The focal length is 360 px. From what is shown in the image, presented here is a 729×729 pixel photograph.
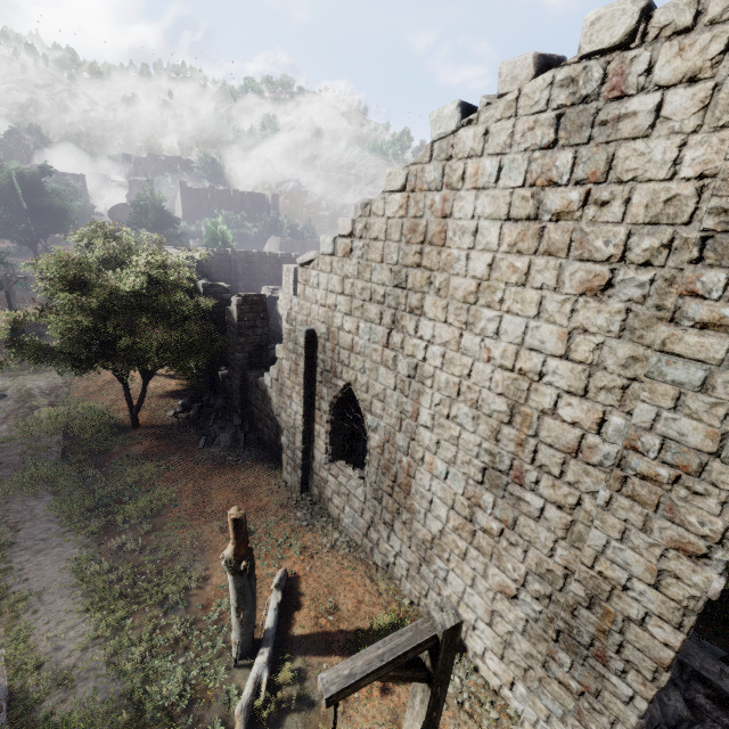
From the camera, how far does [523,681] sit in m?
6.86

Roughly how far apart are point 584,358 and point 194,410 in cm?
1663

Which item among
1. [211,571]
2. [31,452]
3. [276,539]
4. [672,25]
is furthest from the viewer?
[31,452]

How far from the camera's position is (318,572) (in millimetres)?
9773

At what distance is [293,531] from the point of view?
11086mm

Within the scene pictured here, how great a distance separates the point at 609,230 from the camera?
4.72 metres

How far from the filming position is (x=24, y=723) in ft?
21.2

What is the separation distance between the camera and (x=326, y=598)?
29.8 feet

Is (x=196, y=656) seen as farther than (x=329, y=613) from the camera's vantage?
No

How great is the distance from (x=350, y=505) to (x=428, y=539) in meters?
3.15

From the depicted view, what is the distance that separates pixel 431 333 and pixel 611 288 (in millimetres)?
3268

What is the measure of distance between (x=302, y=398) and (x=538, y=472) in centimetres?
732

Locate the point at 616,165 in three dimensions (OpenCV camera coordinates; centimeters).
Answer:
(315, -248, 455)

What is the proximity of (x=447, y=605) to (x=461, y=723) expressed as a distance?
519 centimetres

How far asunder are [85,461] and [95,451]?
0.71m

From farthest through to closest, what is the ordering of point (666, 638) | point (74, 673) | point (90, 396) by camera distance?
1. point (90, 396)
2. point (74, 673)
3. point (666, 638)

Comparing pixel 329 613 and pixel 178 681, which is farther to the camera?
pixel 329 613

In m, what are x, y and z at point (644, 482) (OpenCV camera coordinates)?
(3.57, 1.50, 4.65)

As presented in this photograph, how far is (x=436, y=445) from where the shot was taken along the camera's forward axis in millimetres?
7801

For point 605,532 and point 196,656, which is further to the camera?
point 196,656

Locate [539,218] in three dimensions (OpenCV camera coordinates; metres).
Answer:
(2.59, -2.17, 5.39)

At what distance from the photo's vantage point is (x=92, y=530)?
1062 centimetres

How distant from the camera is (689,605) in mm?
4453
